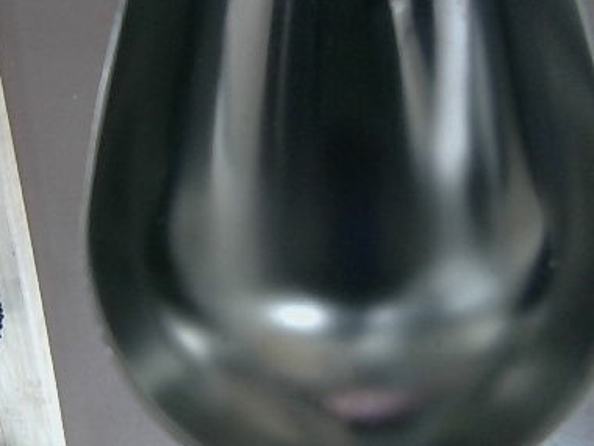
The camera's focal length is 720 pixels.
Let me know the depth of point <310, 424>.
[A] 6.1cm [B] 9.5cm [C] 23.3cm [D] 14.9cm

[B] 9.5cm

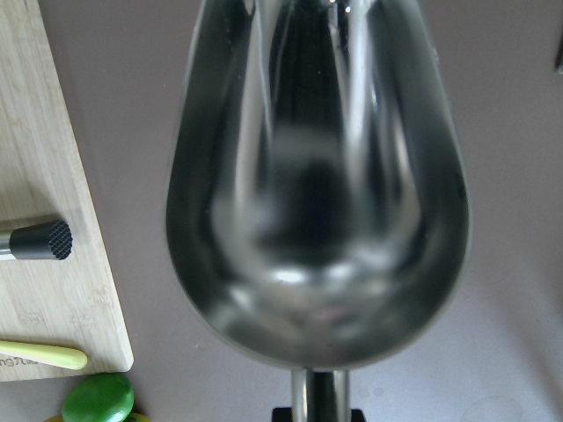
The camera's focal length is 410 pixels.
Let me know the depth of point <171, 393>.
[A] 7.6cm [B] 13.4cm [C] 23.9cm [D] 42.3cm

[D] 42.3cm

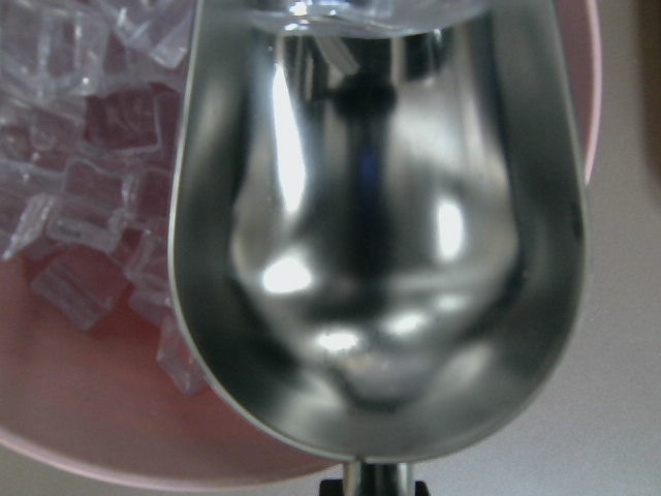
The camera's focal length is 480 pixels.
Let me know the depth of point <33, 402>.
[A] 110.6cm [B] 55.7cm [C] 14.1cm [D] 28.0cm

[C] 14.1cm

